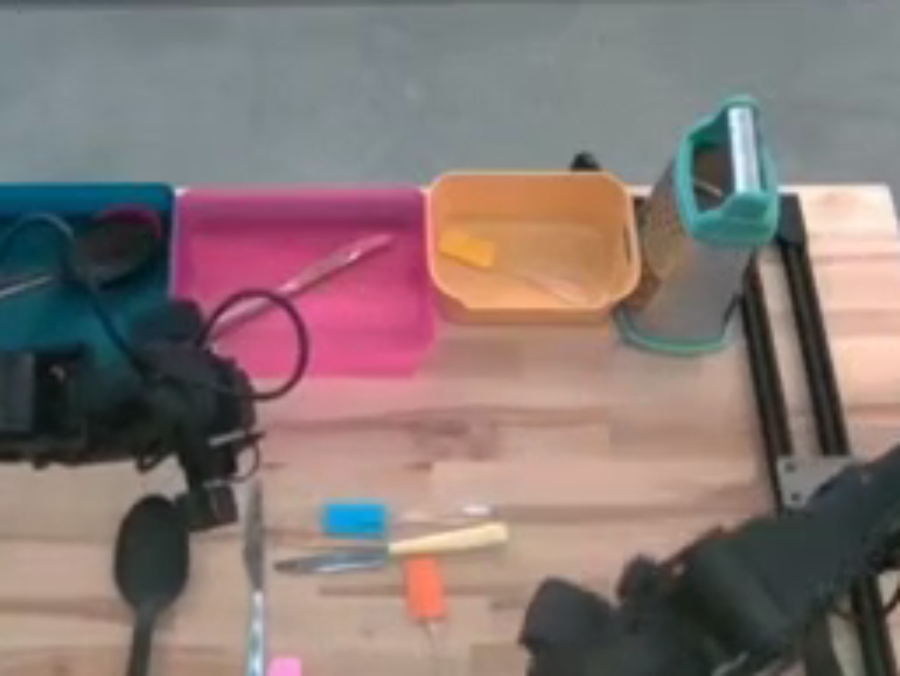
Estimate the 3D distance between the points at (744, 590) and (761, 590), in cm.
1.0
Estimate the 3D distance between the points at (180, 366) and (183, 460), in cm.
14.1
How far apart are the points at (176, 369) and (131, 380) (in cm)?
4.0
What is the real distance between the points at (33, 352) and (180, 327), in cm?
14.0
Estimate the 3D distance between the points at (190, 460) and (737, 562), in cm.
42.5
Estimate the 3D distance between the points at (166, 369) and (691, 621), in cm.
37.7
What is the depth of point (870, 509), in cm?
63.1
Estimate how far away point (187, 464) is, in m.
0.894
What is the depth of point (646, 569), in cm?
82.6
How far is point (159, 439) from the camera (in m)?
0.842
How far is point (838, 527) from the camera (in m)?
0.633
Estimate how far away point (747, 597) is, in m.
0.627
